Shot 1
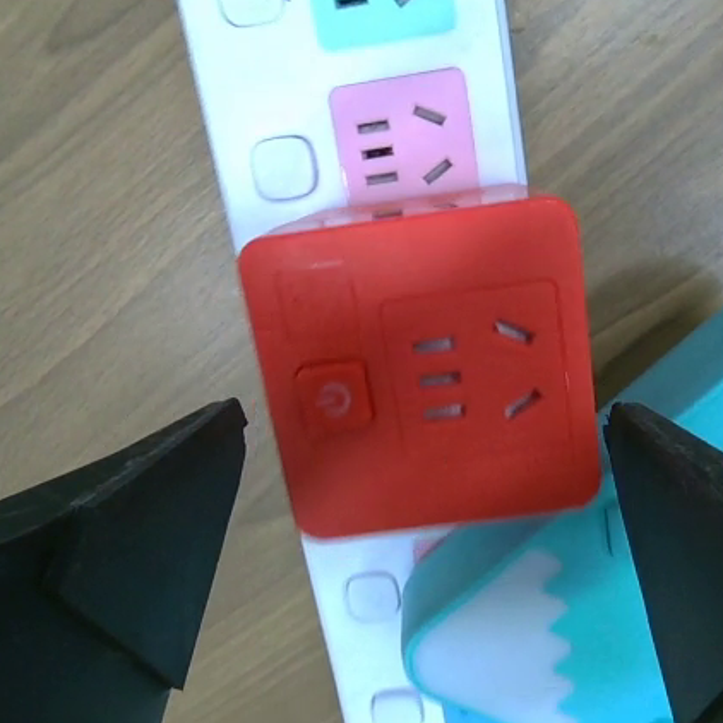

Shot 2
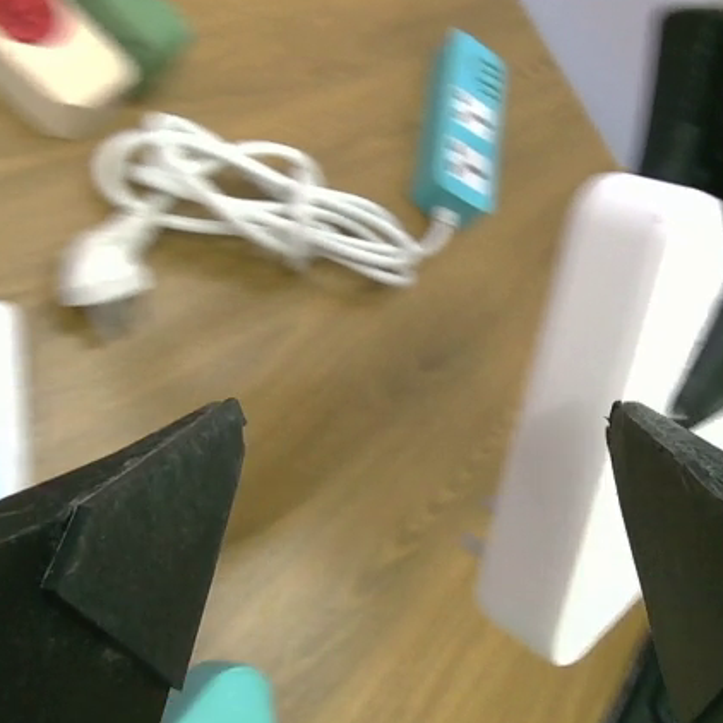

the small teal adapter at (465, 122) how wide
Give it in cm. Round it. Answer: 6
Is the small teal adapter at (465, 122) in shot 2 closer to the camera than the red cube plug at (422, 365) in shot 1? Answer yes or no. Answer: no
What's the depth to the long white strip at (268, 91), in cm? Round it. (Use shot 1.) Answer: 16
